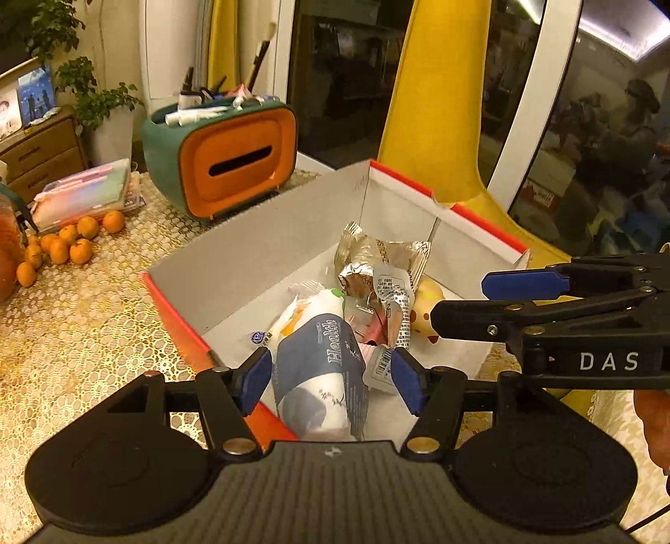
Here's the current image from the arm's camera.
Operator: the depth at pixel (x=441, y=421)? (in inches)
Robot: 2.7 inches
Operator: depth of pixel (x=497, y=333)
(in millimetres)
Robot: 120 millimetres
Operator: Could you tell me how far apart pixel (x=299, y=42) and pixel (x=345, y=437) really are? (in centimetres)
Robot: 159.3 centimetres
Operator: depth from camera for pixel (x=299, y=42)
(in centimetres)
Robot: 117.6 centimetres
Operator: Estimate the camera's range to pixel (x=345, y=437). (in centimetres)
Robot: 14.8 centimetres
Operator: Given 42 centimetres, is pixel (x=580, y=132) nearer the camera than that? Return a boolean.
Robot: False
